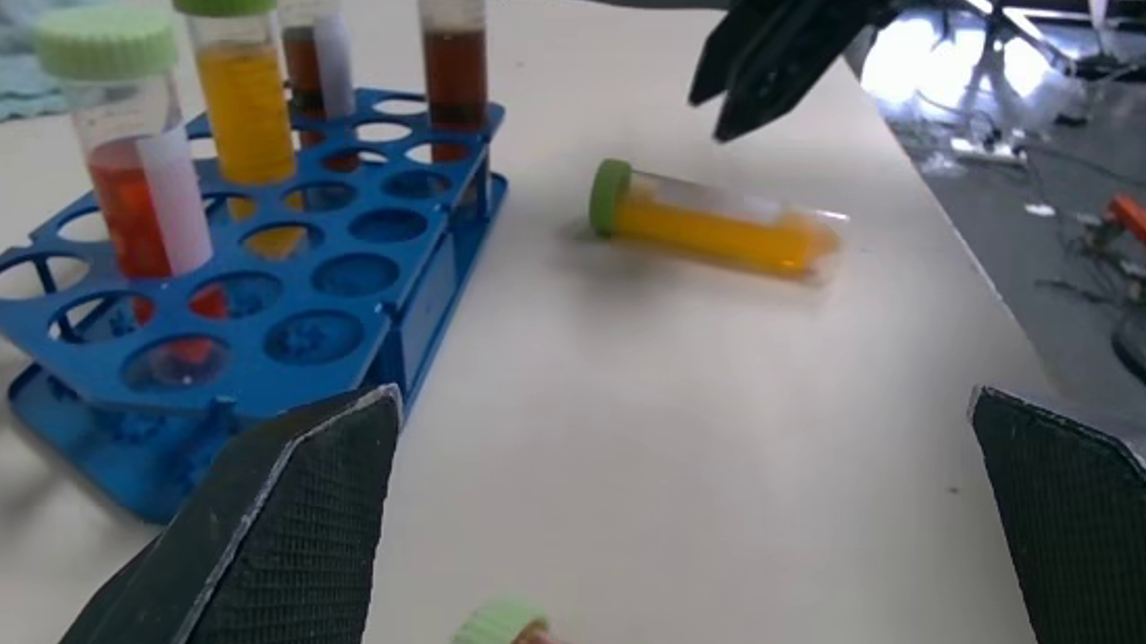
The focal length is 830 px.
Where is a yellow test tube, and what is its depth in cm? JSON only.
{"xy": [769, 236], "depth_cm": 36.8}
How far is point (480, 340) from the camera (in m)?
0.314
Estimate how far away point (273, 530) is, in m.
0.068
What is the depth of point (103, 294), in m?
0.242
